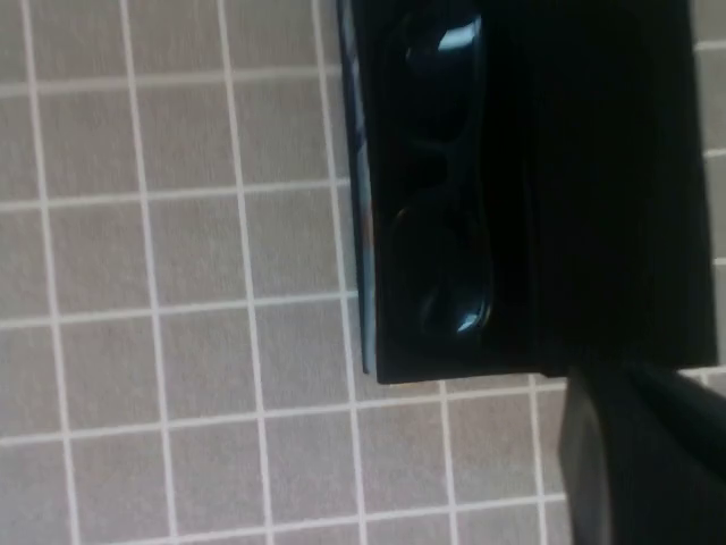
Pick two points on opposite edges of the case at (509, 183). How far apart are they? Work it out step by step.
Real size: about 13.7 cm
Edge pixels: (353, 194), (703, 171)
Size in pixels = sqrt((703 - 353)^2 + (194 - 171)^2) = 351 px
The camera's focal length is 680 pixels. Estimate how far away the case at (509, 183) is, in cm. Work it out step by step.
Distance from the camera = focal length * real size / size in pixels = 680 * 13.7 / 351 = 26.5 cm
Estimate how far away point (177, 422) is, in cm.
28.5
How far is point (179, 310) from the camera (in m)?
0.28
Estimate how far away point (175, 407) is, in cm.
28.4
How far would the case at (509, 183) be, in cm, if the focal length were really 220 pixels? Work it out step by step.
Distance from the camera = focal length * real size / size in pixels = 220 * 13.7 / 351 = 8.6 cm
